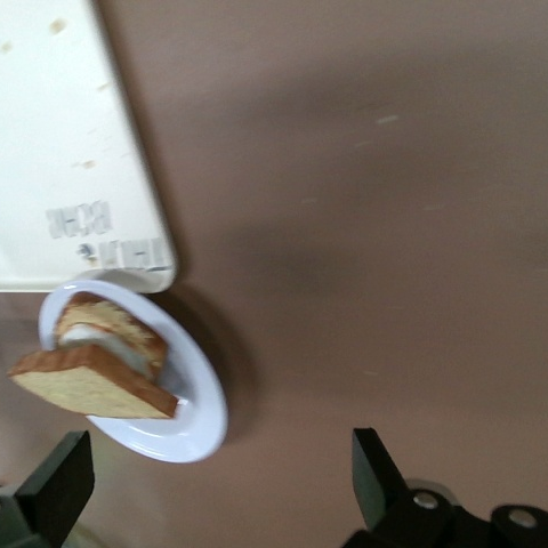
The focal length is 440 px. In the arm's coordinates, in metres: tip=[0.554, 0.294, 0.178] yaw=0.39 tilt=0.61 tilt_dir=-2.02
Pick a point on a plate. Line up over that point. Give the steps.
Plate: at (185, 438)
Where the gripper would land: (354, 247)
Gap right in the image ≈ -0.147 m
Gap up in the image ≈ -0.238 m
Image right, in the arm's axes = (cos(yaw), sin(yaw)) = (cos(0.39), sin(0.39)) = (0.925, 0.380)
Image up, in the arm's axes = (-sin(yaw), cos(yaw)) = (-0.380, 0.925)
Move = gap right * image right + gap up * image up = -0.147 * (0.925, 0.380) + (-0.238) * (-0.380, 0.925) = (-0.046, -0.276) m
Target = tip + move = (0.554, 0.294) + (-0.046, -0.276) = (0.508, 0.018) m
Length of the move = sqrt((-0.046)^2 + (-0.276)^2) = 0.280 m
Already lined up (within 0.02 m)? 0.280 >= 0.02, so no
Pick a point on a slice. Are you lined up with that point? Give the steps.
Slice: at (83, 379)
Where the gripper would land: (354, 247)
Gap right in the image ≈ -0.207 m
Gap up in the image ≈ -0.137 m
Image right, in the arm's axes = (cos(yaw), sin(yaw)) = (cos(0.39), sin(0.39)) = (0.925, 0.380)
Image up, in the arm's axes = (-sin(yaw), cos(yaw)) = (-0.380, 0.925)
Move = gap right * image right + gap up * image up = -0.207 * (0.925, 0.380) + (-0.137) * (-0.380, 0.925) = (-0.139, -0.205) m
Target = tip + move = (0.554, 0.294) + (-0.139, -0.205) = (0.415, 0.089) m
Length of the move = sqrt((-0.139)^2 + (-0.205)^2) = 0.248 m
Lined up (within 0.02 m)? 0.248 >= 0.02, so no
